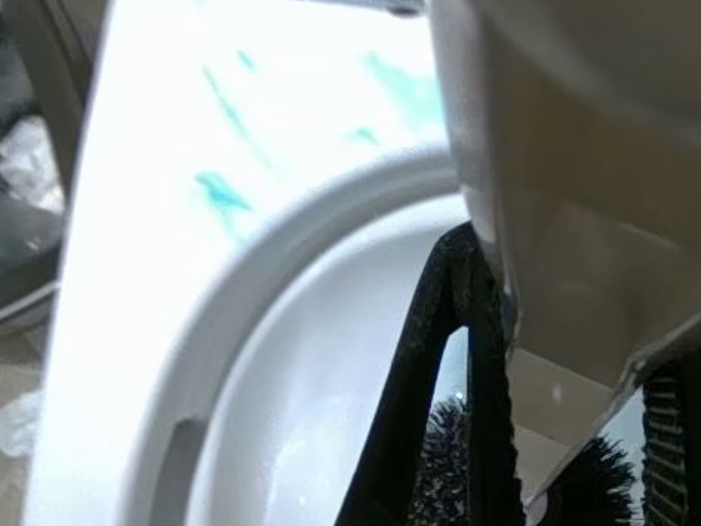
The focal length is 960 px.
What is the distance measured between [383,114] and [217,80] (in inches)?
2.92

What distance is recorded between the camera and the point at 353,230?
17.79 inches

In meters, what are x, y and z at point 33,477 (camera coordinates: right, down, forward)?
(-0.130, 0.090, 0.415)

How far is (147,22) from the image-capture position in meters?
0.43

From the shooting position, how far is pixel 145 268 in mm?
418

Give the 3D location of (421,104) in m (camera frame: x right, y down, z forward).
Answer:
(0.030, -0.065, 0.394)

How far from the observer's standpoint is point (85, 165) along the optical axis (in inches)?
17.02

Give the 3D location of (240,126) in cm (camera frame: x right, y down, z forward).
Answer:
(-4.4, -5.7, 41.4)

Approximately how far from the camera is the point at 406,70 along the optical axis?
15.61 inches

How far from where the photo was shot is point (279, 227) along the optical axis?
1.350 feet

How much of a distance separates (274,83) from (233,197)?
0.05 metres

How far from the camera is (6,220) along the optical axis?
650 millimetres

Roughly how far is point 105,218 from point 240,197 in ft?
0.20

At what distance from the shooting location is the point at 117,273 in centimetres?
42.1

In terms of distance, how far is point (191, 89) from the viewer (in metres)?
0.42

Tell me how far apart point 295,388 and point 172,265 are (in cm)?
11.0
